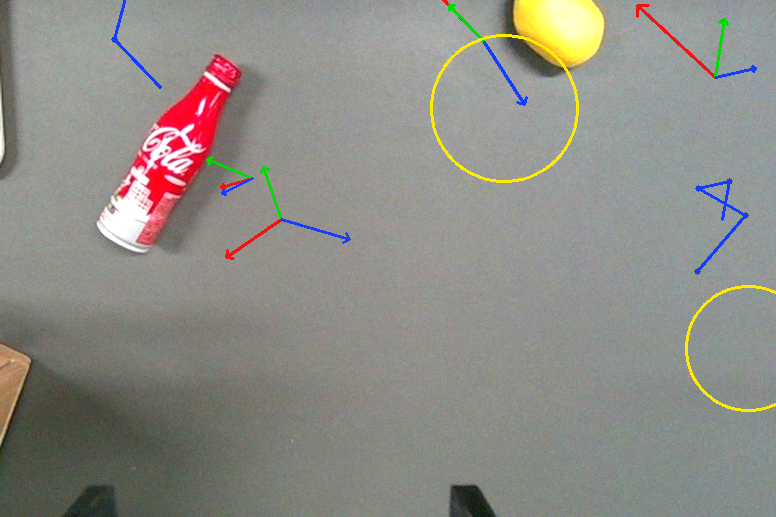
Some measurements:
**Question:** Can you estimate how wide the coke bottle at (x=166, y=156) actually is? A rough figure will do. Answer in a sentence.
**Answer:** From the image, the width of the coke bottle at (x=166, y=156) is estimated at 50 millimetres.

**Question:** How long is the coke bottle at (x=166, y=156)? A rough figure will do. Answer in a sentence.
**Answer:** From one end to the other, the coke bottle at (x=166, y=156) is roughly 187 millimetres.

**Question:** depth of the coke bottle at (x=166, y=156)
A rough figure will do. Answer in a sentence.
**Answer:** In this image, the depth of the coke bottle at (x=166, y=156) is roughly 482 millimetres.

